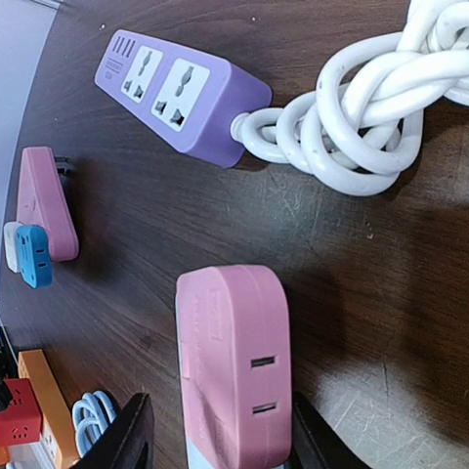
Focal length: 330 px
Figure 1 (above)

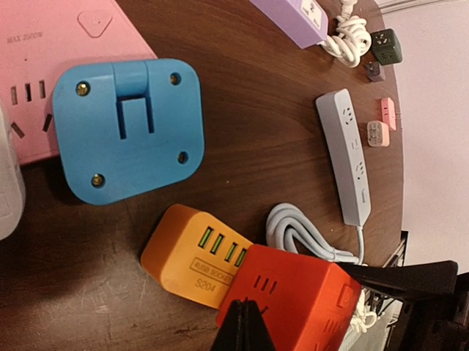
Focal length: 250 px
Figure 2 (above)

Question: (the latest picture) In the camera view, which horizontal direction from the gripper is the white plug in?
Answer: Right

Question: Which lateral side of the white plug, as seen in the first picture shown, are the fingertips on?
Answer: Right

